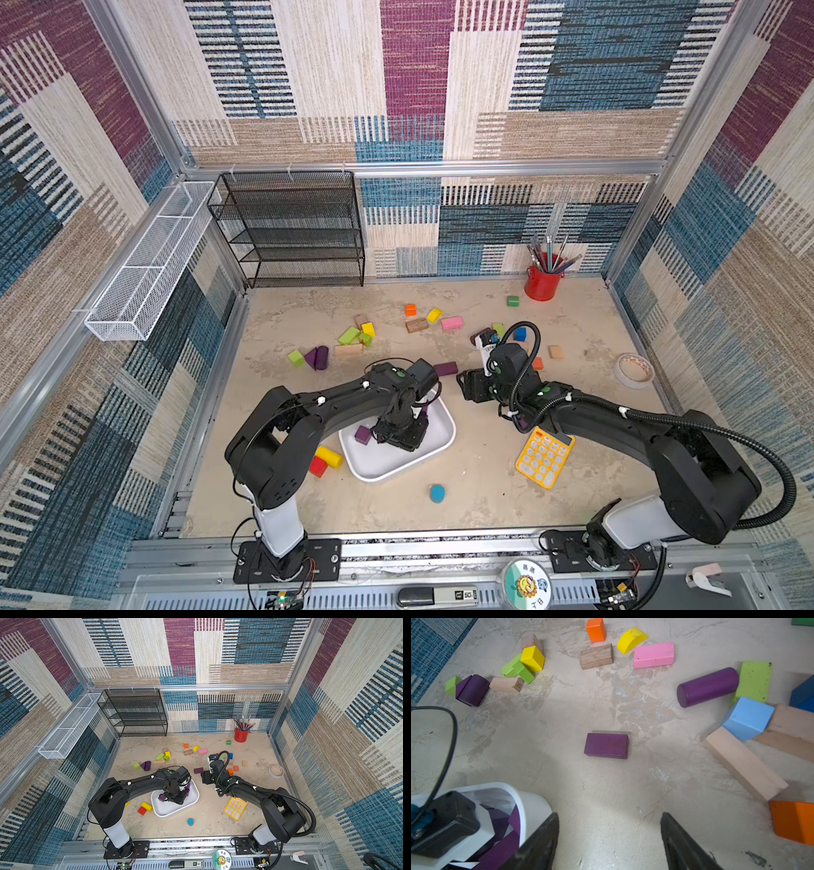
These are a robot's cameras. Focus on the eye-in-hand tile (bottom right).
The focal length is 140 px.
the purple oblong brick at column 607, row 746 aperture needed (cm): 3.1
the lime cube at column 452, row 684 distance to camera (cm): 31.7
straight-line distance the purple cylinder at column 707, row 686 to the lime slab at column 754, row 681 (cm): 5.6
length (the purple oblong brick at column 607, row 746) (cm): 6.0
